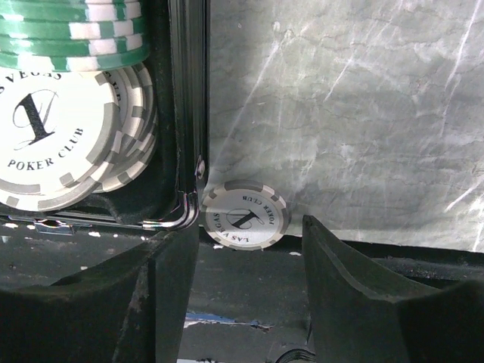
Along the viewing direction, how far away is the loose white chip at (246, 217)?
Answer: Approximately 5.9 inches
